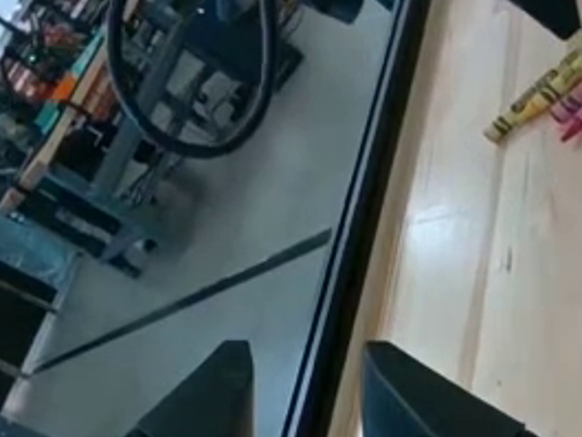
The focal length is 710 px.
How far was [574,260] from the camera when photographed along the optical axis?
309 millimetres

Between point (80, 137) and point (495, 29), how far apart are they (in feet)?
10.01

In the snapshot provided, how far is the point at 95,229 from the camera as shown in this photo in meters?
3.46

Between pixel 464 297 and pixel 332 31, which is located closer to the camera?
pixel 464 297

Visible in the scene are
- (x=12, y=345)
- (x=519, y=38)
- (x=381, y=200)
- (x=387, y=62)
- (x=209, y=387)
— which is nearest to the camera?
(x=209, y=387)

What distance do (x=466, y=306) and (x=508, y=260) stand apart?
2.9 centimetres

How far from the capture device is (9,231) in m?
3.55

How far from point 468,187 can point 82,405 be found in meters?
3.55

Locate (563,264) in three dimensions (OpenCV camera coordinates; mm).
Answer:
(117, 20, 313)

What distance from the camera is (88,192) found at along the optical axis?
10.799 feet

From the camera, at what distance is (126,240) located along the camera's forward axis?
3529 mm

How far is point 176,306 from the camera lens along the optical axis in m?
3.36

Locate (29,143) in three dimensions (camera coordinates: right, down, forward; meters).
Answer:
(-1.177, -0.334, 3.146)

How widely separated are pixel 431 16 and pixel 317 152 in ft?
7.92

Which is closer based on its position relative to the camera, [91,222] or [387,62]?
[387,62]

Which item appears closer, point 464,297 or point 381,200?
point 464,297

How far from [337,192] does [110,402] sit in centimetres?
158.1

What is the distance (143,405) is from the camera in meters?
3.02

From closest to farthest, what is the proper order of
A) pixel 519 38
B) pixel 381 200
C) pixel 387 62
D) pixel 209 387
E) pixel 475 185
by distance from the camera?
pixel 209 387 < pixel 475 185 < pixel 519 38 < pixel 381 200 < pixel 387 62

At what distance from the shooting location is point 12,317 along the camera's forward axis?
3.42 metres

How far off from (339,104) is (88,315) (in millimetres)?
2121

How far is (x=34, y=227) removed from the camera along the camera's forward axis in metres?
3.63

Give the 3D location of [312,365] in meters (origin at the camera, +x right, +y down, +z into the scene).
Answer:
(0.012, 0.084, 0.405)
